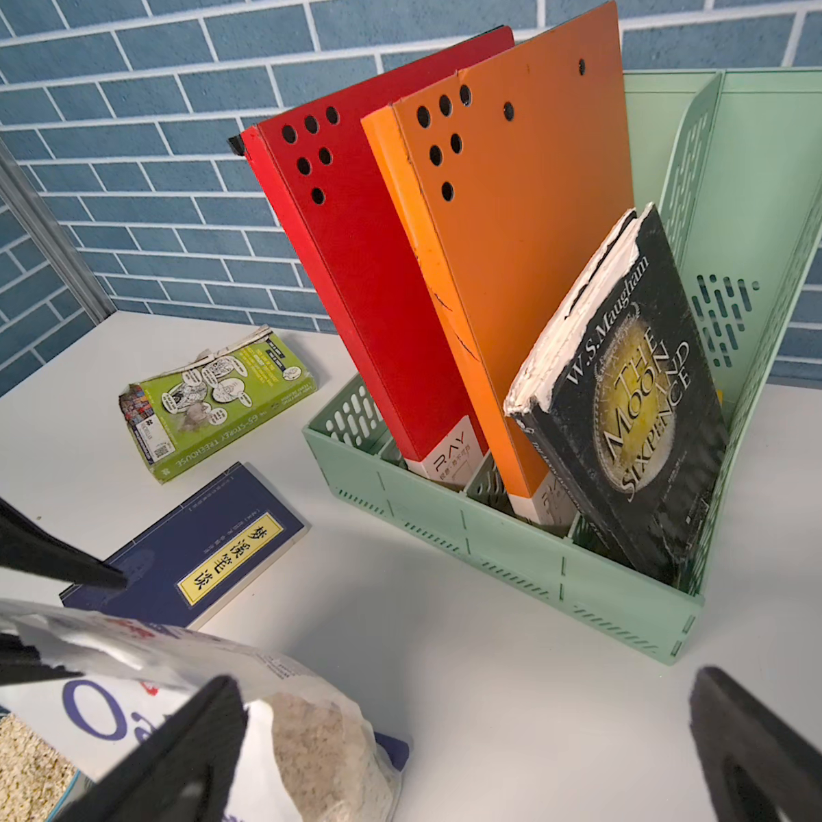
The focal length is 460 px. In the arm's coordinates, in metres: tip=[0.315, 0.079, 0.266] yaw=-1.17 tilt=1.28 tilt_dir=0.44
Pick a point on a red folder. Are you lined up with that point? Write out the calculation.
Red folder: at (308, 149)
Going straight down, the gripper lands: below the image
Error right in the image ≈ -0.080 m
Error up in the image ≈ 0.249 m
Image right, in the arm's axes = (cos(yaw), sin(yaw)) = (cos(-1.17), sin(-1.17)) = (0.390, -0.921)
Image up, in the arm's axes = (-sin(yaw), cos(yaw)) = (0.921, 0.390)
Move = error right * image right + error up * image up = -0.080 * (0.390, -0.921) + 0.249 * (0.921, 0.390) = (0.198, 0.171) m
Goal = tip + move = (0.315, 0.079) + (0.198, 0.171) = (0.513, 0.250) m
Distance to move = sqrt(0.198^2 + 0.171^2) = 0.262 m
Lined up (within 0.02 m)? 0.262 >= 0.02, so no
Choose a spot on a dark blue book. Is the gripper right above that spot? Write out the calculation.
Dark blue book: at (217, 540)
Going straight down, the gripper lands: below the image
Error right in the image ≈ -0.260 m
Error up in the image ≈ 0.214 m
Image right, in the arm's axes = (cos(yaw), sin(yaw)) = (cos(-1.17), sin(-1.17)) = (0.390, -0.921)
Image up, in the arm's axes = (-sin(yaw), cos(yaw)) = (0.921, 0.390)
Move = error right * image right + error up * image up = -0.260 * (0.390, -0.921) + 0.214 * (0.921, 0.390) = (0.096, 0.323) m
Goal = tip + move = (0.315, 0.079) + (0.096, 0.323) = (0.411, 0.402) m
Distance to move = sqrt(0.096^2 + 0.323^2) = 0.337 m
Lined up (within 0.02 m)? 0.337 >= 0.02, so no
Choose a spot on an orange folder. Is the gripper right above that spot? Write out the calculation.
Orange folder: at (505, 149)
Going straight down, the gripper lands: below the image
Error right in the image ≈ 0.028 m
Error up in the image ≈ 0.242 m
Image right, in the arm's axes = (cos(yaw), sin(yaw)) = (cos(-1.17), sin(-1.17)) = (0.390, -0.921)
Image up, in the arm's axes = (-sin(yaw), cos(yaw)) = (0.921, 0.390)
Move = error right * image right + error up * image up = 0.028 * (0.390, -0.921) + 0.242 * (0.921, 0.390) = (0.234, 0.069) m
Goal = tip + move = (0.315, 0.079) + (0.234, 0.069) = (0.549, 0.148) m
Distance to move = sqrt(0.234^2 + 0.069^2) = 0.244 m
Lined up (within 0.02 m)? 0.244 >= 0.02, so no
